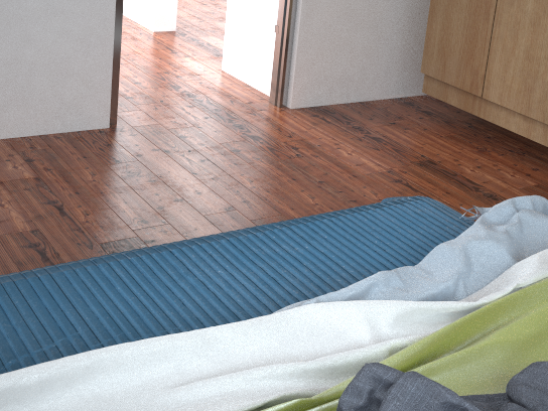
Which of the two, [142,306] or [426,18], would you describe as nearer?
[142,306]

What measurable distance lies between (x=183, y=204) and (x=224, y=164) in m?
0.44

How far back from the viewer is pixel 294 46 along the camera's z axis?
13.9 feet

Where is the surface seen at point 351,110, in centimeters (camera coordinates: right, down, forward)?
(39, -48, 443)

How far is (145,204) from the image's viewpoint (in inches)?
125

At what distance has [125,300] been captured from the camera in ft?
6.54

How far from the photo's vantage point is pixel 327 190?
11.3 ft

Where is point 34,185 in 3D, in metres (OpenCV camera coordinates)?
(-0.85, -0.08, 3.25)

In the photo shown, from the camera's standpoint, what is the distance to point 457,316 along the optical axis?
196 centimetres

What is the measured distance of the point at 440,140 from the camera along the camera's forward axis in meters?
4.12

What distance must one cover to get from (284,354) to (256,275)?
38 cm

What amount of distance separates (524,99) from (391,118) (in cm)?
76

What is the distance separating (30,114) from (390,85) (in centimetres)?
192

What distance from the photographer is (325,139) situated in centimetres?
399

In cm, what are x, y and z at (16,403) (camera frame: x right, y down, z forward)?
(-42, 31, 154)

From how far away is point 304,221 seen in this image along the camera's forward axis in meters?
2.45

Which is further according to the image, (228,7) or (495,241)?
(228,7)

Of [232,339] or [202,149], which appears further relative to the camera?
[202,149]

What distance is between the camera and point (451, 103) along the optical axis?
426cm

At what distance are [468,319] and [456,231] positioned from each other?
2.08 ft

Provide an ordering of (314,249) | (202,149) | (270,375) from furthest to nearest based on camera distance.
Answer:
1. (202,149)
2. (314,249)
3. (270,375)

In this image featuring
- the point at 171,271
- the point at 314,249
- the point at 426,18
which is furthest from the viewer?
the point at 426,18

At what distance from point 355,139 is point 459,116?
78 cm
